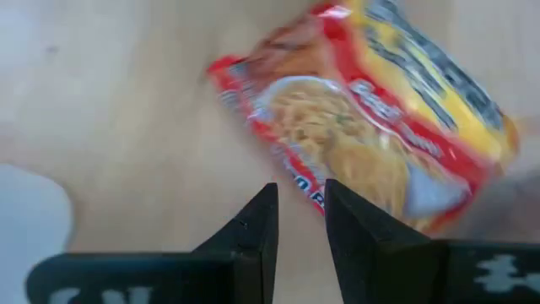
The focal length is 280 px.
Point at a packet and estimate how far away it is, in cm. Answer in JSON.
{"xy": [374, 117], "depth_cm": 12.8}
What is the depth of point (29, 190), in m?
0.132
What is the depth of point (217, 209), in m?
0.138
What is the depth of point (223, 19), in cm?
16.3
